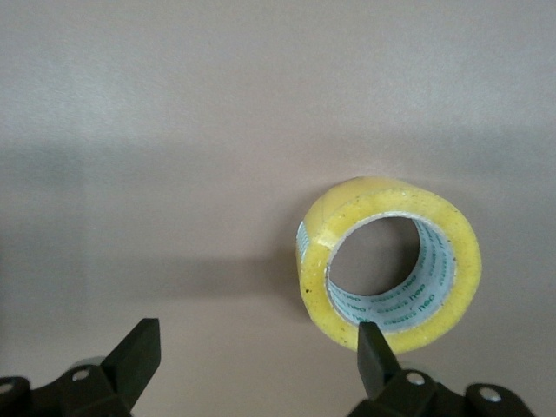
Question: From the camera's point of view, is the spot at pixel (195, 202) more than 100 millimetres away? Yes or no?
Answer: Yes

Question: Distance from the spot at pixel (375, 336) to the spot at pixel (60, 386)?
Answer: 11.0 centimetres

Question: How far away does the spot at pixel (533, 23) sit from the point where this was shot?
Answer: 21.5 centimetres

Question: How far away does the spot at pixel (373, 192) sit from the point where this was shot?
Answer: 18.6 centimetres

